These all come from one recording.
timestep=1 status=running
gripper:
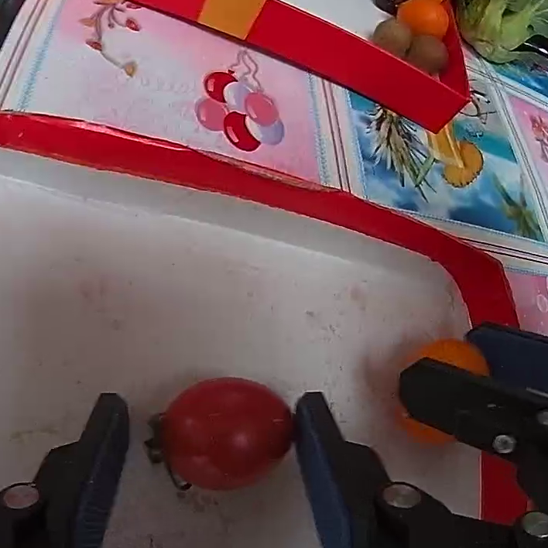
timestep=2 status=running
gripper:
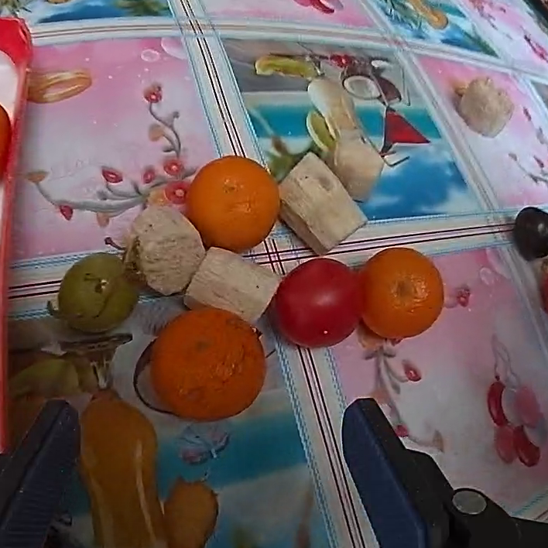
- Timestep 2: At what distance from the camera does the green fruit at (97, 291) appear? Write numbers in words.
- Six inches.
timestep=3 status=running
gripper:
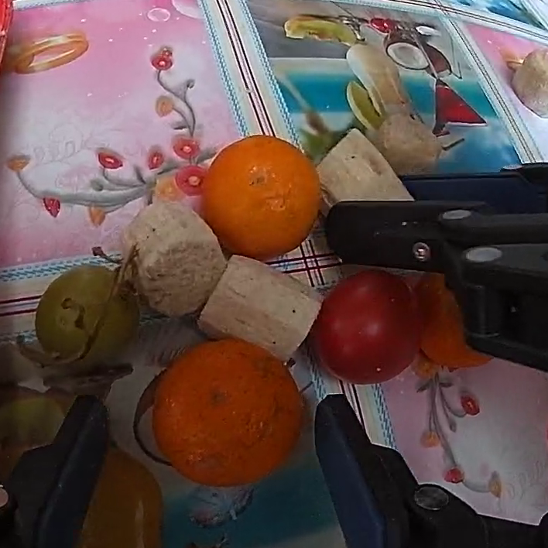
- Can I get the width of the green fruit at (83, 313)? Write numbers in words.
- One inch.
